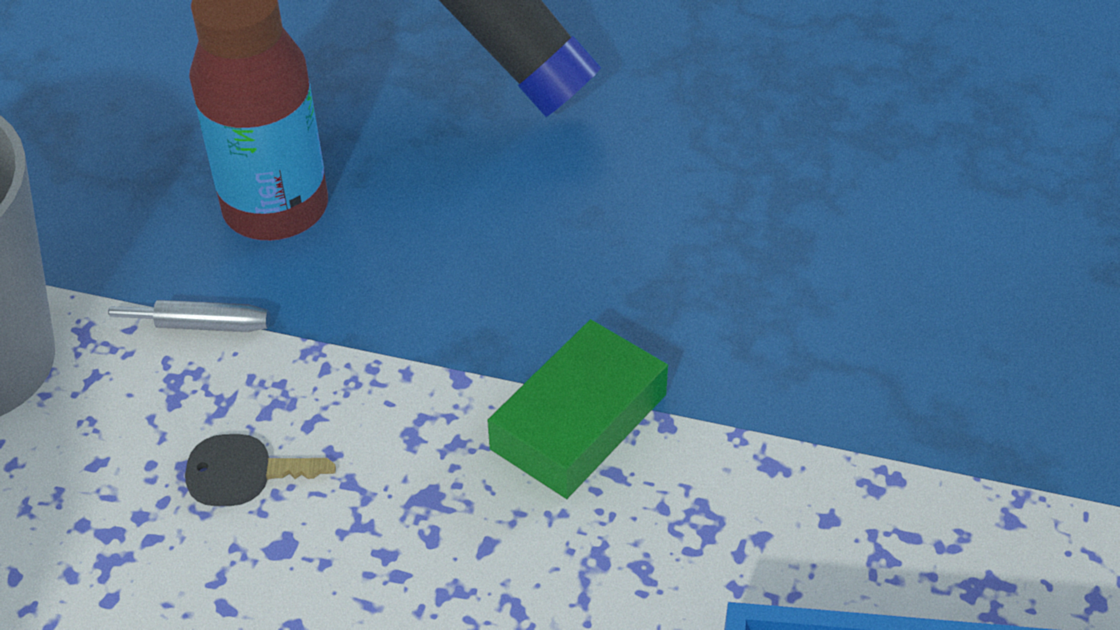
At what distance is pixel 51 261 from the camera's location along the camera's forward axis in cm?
61.7

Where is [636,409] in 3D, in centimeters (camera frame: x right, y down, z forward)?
(2.6, 3.2, 55.3)

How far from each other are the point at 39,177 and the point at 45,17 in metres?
0.104

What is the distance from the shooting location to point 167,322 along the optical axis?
58.7 cm

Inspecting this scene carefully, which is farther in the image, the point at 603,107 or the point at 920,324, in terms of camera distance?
the point at 603,107

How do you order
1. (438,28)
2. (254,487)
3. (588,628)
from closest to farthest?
(588,628), (254,487), (438,28)

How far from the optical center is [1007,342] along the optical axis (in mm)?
586

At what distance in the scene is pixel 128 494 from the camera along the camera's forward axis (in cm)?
54.5

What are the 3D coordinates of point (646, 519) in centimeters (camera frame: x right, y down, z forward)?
(2.9, 6.8, 53.6)

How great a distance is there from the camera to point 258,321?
58.5 centimetres

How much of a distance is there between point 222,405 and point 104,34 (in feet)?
0.727

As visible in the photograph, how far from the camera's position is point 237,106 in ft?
1.876

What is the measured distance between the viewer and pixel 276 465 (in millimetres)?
548

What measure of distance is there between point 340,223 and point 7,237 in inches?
5.80

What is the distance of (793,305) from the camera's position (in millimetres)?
599

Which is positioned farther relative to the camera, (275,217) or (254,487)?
(275,217)

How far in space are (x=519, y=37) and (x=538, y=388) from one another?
0.516 feet
